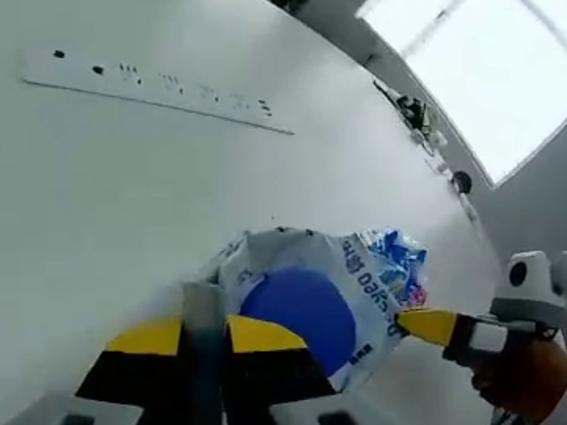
Input: Distance of the spot at column 396, row 66 from the lens (centimetres)? Round it. Format: JSON
Output: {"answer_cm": 223}
Input: Is the spot at column 376, row 44 less than 130 centimetres from the camera? Format: JSON
Output: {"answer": false}
Input: Depth to the spot at column 308, row 29, please. I need it in centimetres. Round it. Format: JSON
Output: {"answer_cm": 100}
Input: In this picture, how far from the camera is the spot at column 87, row 243 (centimetres)? Round it. Format: JSON
Output: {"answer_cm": 14}
